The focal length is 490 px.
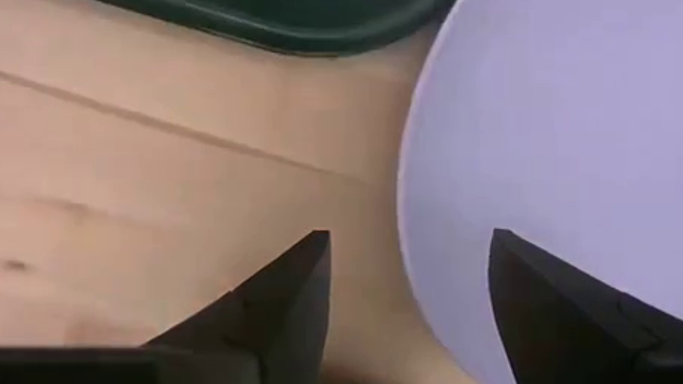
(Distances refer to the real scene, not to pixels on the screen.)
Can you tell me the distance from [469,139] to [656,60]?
3.36 inches

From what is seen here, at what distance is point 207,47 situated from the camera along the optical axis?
18.0 cm

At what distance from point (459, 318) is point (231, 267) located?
0.097 meters

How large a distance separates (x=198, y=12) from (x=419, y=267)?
11.7 centimetres

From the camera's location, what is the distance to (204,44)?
17.9 centimetres

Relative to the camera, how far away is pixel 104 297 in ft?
0.699

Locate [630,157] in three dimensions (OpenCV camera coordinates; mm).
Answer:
(125, -15, 205)

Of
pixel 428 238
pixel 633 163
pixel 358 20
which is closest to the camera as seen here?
pixel 358 20

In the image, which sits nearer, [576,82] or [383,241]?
[576,82]

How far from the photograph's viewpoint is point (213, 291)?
0.217m

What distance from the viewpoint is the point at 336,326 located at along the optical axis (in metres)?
0.229

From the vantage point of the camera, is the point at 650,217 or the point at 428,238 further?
the point at 650,217

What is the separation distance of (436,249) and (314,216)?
0.174 ft

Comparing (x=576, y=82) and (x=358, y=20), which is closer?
(x=358, y=20)

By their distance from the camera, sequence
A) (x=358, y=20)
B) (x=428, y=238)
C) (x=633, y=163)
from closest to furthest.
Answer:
(x=358, y=20) < (x=428, y=238) < (x=633, y=163)

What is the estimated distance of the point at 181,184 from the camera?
0.649 feet

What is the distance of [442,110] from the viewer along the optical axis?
0.173 metres

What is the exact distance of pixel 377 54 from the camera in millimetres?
186

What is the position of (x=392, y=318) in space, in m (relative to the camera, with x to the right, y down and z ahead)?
(0.024, 0.059, 0.231)

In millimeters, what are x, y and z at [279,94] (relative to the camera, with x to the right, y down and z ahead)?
(-24, -38, 188)

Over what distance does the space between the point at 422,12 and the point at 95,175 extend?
13.7 cm

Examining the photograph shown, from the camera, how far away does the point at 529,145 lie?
196 millimetres
